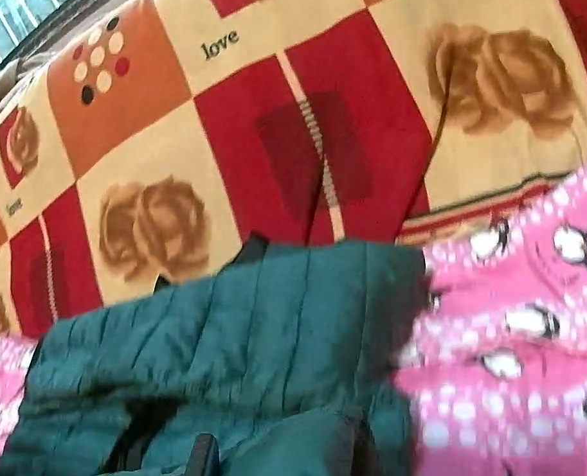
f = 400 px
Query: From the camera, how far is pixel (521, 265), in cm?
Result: 34.7 centimeters
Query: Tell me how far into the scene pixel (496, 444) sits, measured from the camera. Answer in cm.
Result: 20.7 centimeters
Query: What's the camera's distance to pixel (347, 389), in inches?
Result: 9.8 inches
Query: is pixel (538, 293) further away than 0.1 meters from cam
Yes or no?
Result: Yes
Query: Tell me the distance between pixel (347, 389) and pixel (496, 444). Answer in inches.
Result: 4.3 inches
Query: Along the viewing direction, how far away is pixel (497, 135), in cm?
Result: 40.3 centimeters
